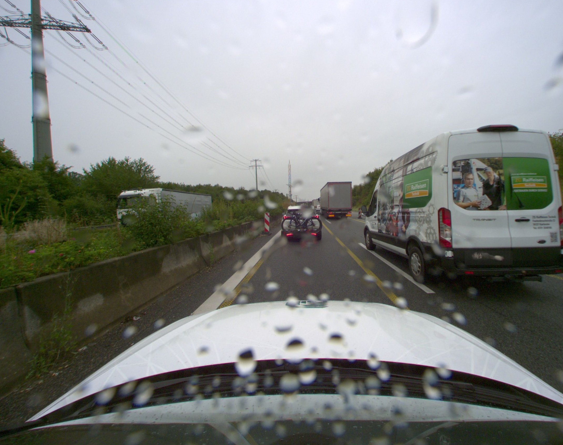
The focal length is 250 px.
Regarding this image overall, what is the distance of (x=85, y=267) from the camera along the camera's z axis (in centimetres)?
343

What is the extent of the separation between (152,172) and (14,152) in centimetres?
1395

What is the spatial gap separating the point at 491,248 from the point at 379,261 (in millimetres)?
3232

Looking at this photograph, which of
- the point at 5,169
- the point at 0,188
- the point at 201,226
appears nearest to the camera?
the point at 201,226

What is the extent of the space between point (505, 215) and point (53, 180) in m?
43.0

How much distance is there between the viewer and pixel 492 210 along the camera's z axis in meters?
3.49

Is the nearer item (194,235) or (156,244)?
(156,244)

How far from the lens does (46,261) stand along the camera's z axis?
342cm

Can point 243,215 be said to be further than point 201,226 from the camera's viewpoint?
Yes

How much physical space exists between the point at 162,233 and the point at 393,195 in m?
5.15

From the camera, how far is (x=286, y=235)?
398 inches

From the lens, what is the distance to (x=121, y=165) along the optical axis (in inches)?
1480

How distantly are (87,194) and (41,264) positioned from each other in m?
36.1

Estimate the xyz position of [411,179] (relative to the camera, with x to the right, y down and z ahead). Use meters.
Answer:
(2.66, -0.87, 4.89)

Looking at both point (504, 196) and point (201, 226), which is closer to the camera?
point (504, 196)

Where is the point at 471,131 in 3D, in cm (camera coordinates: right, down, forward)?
(292, -137, 355)

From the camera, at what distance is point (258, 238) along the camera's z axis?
1250 cm

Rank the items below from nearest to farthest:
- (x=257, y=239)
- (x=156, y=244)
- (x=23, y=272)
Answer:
(x=23, y=272) < (x=156, y=244) < (x=257, y=239)

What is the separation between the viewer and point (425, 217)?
14.3 ft

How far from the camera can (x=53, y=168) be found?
3350 centimetres

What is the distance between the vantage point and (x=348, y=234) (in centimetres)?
1308

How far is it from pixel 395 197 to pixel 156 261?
517 cm

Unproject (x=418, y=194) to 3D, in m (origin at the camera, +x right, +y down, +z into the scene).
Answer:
(2.64, -0.54, 4.62)
